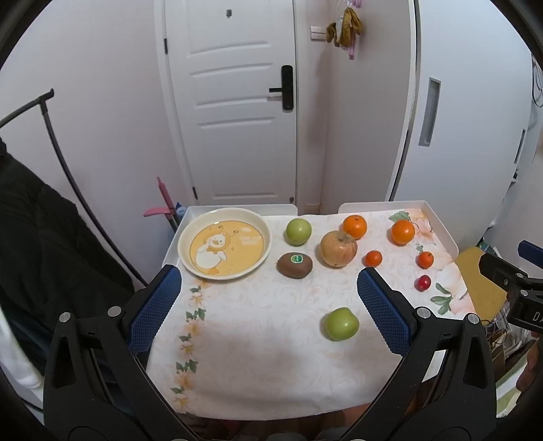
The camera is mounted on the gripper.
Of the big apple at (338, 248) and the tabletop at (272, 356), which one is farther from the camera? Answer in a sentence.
The big apple is further away.
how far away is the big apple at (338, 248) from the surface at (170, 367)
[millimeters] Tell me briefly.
Estimated: 356 millimeters.
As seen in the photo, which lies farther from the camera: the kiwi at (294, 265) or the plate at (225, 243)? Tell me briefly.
Looks like the plate.
